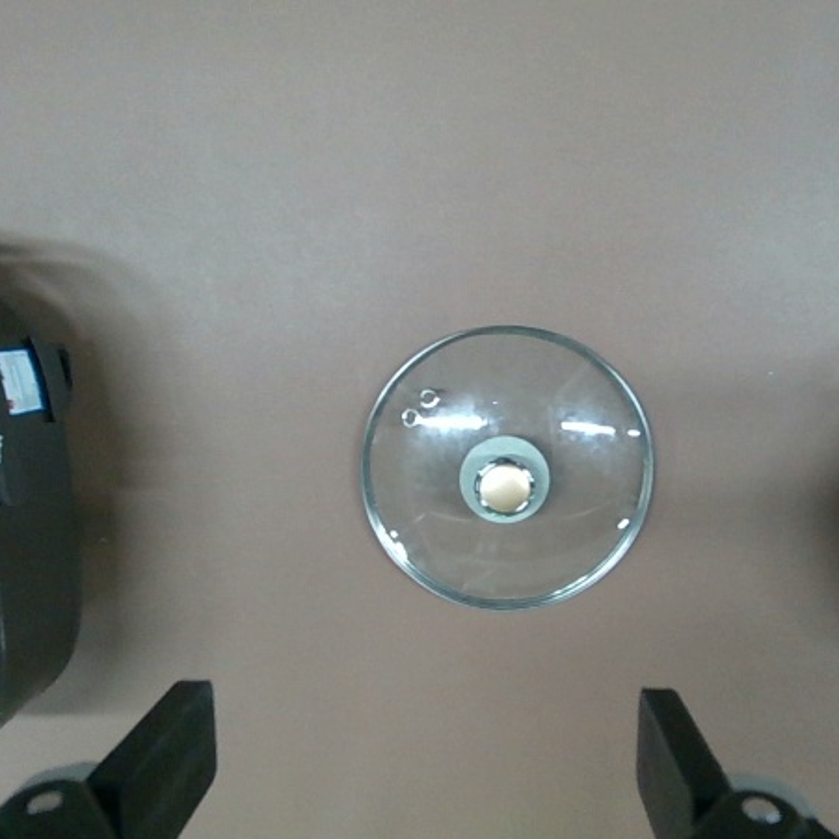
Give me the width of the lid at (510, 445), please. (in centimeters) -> roughly 24.2 centimeters
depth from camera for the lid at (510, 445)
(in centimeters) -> roughly 57.7 centimeters
